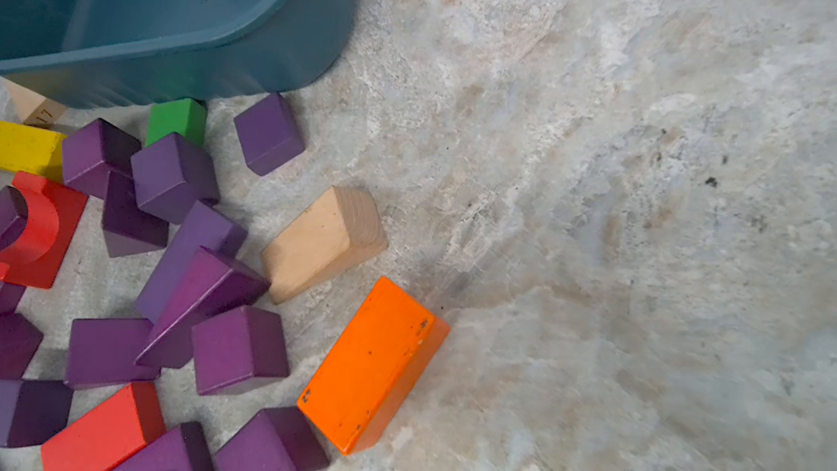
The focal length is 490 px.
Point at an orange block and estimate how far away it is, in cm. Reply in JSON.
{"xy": [370, 364], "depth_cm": 20.9}
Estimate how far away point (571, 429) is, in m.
0.206
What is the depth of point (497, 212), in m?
0.241
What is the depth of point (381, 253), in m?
0.253
